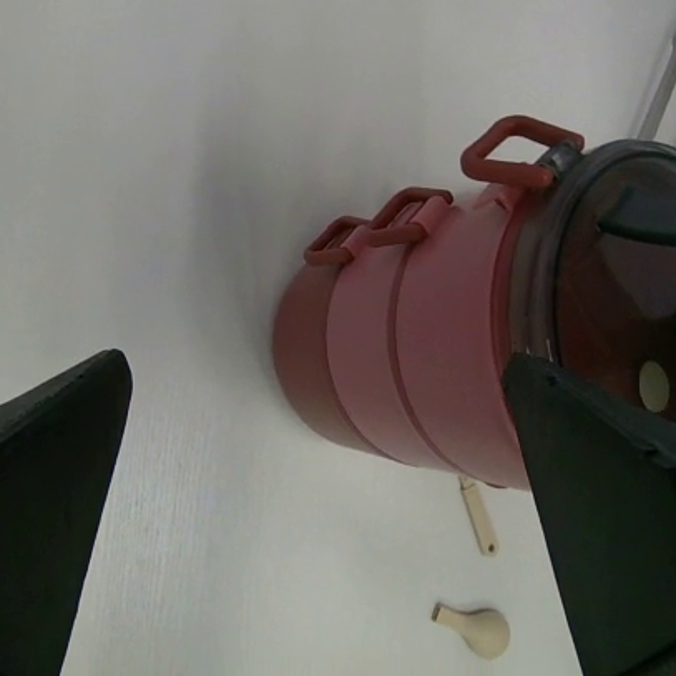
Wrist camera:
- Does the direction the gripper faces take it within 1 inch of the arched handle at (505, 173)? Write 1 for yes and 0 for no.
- 0
